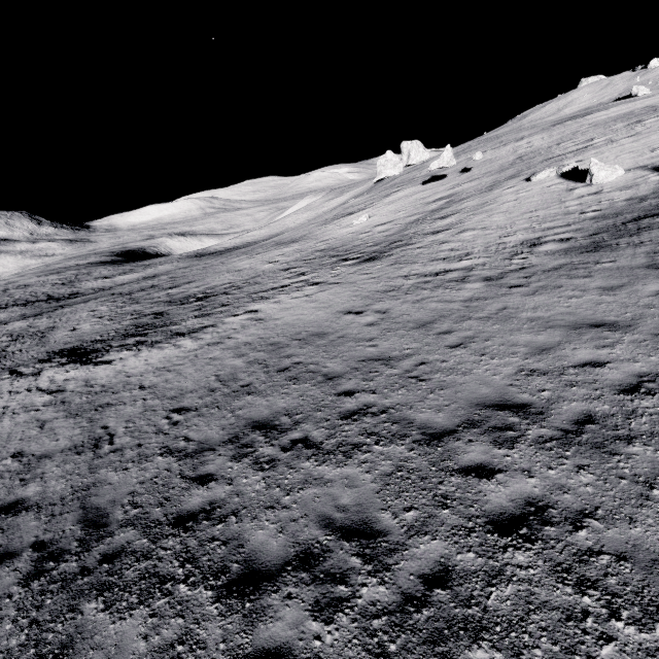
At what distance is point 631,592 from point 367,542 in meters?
3.22

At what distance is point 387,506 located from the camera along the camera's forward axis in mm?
5668

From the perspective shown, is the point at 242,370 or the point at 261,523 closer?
the point at 261,523

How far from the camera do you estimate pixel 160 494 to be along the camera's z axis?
739 centimetres

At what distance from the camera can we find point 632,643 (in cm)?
344

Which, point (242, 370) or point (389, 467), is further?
point (242, 370)

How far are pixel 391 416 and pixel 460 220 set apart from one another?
67.7 feet

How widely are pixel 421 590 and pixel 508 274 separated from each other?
1278 cm

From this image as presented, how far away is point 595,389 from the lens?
6812 millimetres

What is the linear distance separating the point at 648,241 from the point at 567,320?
6.64 meters

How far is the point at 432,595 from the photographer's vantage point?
4.30m

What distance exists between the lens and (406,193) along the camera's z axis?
41.9m

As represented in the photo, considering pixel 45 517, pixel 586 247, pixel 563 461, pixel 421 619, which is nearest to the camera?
pixel 421 619

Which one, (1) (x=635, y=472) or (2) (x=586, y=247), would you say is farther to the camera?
(2) (x=586, y=247)

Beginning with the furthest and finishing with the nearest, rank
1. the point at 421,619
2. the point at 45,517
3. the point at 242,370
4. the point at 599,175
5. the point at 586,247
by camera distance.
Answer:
the point at 599,175 → the point at 586,247 → the point at 242,370 → the point at 45,517 → the point at 421,619

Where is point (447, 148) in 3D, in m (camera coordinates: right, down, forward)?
(11.87, -18.20, 33.19)

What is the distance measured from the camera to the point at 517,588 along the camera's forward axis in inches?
162

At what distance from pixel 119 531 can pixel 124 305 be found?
3251 centimetres

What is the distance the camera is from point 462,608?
4094 mm

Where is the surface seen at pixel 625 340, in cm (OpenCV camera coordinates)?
(711, 26, 791)

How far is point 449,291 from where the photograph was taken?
1417 cm

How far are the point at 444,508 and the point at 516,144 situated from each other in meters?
48.9

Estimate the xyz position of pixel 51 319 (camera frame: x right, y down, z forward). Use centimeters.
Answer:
(-2929, -103, 3478)
